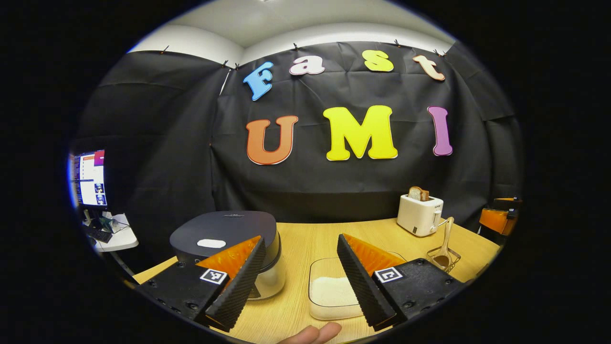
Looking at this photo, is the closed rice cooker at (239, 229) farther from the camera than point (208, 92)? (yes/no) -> No
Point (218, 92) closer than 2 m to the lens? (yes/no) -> Yes
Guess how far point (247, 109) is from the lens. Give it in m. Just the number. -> 0.812
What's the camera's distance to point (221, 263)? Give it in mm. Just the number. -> 82
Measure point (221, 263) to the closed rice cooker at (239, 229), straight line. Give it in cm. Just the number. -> 18.1
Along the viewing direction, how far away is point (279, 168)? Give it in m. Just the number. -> 0.742
